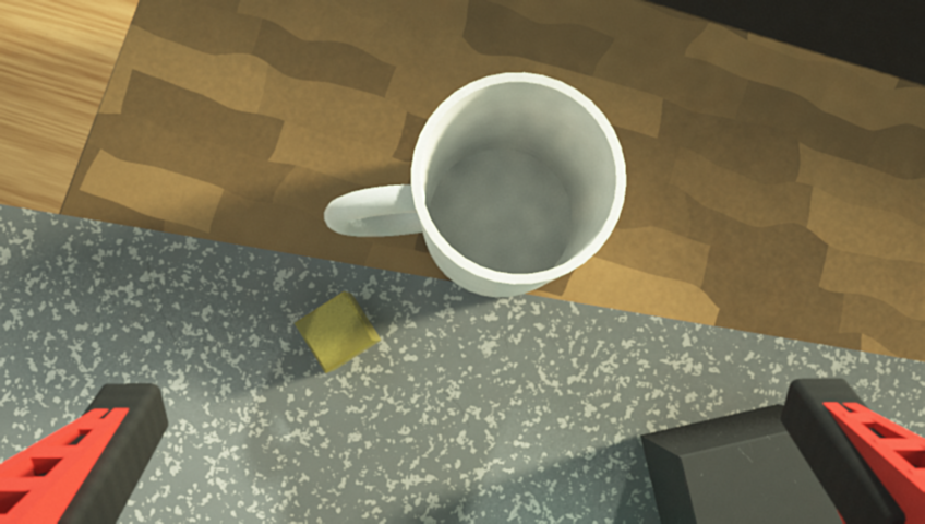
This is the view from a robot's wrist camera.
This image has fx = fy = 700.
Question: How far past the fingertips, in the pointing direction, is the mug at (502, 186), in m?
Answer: 0.214

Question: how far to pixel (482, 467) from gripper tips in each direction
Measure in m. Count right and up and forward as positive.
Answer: (+0.009, -0.155, +0.146)

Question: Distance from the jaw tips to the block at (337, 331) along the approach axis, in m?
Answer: 0.159

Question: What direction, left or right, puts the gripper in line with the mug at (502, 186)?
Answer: right

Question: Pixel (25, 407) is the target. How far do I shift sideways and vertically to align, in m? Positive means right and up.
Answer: (-0.199, -0.130)

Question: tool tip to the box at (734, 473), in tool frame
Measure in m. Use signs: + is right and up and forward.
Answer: (+0.103, -0.118, +0.104)

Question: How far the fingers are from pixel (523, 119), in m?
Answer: 0.185

